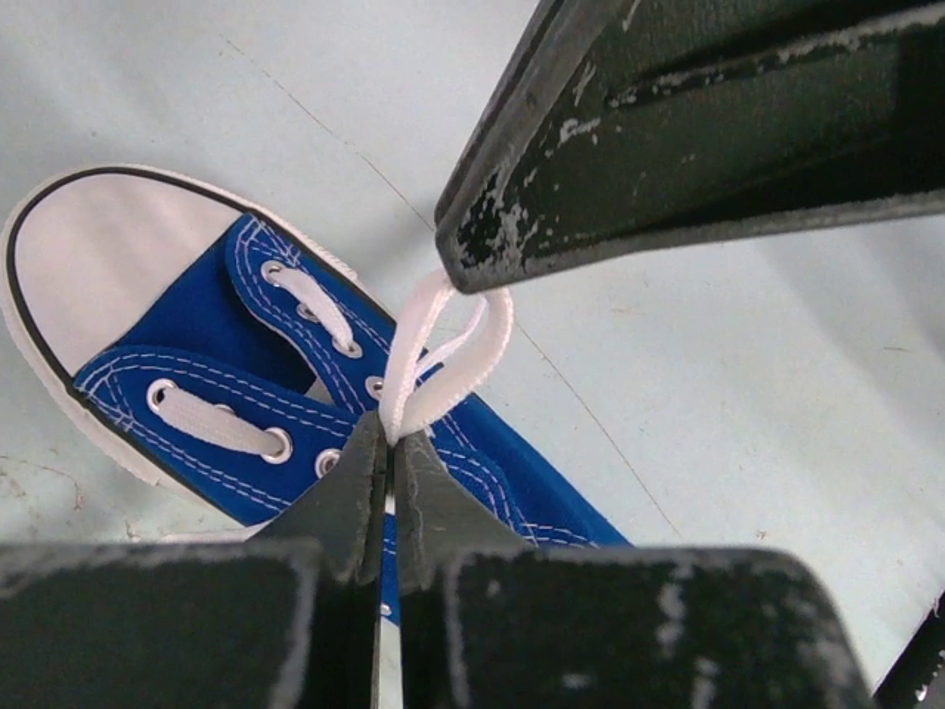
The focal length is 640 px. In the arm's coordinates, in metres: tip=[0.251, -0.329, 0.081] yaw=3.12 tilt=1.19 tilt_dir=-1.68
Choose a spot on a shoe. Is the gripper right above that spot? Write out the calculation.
Shoe: at (204, 333)
Where the gripper would land: (392, 431)
Offset right in the picture ~ -0.047 m
Offset up in the picture ~ 0.031 m
Picture right, in the arm's axes = (cos(yaw), sin(yaw)) = (cos(3.12), sin(3.12)) = (-1.000, 0.022)
Picture up, in the arm's axes = (-sin(yaw), cos(yaw)) = (-0.022, -1.000)
Move = offset right * picture right + offset up * picture up = -0.047 * (-1.000, 0.022) + 0.031 * (-0.022, -1.000) = (0.046, -0.032) m
New position = tip + move = (0.251, -0.329) + (0.046, -0.032) = (0.297, -0.361) m
Distance to move = sqrt(0.046**2 + (-0.032)**2) = 0.056 m
Lined up (within 0.02 m)? 0.056 >= 0.02, so no
